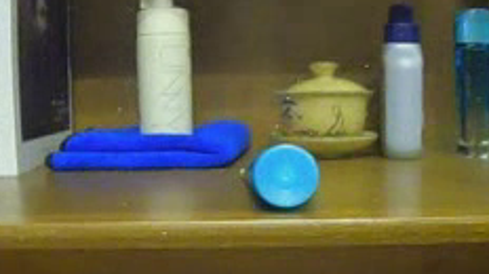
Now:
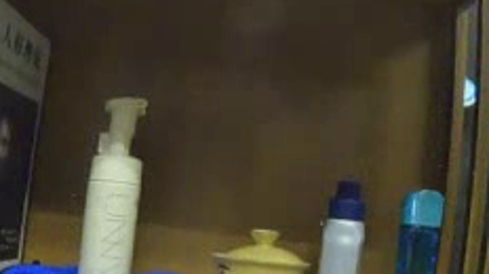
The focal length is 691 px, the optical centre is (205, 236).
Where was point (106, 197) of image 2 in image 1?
[158, 49]
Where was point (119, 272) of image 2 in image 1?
[183, 122]
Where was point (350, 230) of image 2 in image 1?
[409, 53]
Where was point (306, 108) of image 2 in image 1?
out of view
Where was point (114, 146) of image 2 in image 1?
out of view
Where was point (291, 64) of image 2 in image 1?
out of view
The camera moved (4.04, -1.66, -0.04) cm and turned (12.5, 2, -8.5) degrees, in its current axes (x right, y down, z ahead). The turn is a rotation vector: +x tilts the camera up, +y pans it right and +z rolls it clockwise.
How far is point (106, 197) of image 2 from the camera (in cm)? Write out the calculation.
Match in image 1: (158, 49)
Lens distortion: too large to triangulate
Depth by eye ≈ 56.7 cm
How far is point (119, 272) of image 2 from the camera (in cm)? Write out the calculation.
Match in image 1: (183, 122)
Lens distortion: too large to triangulate
Depth by eye ≈ 57.4 cm
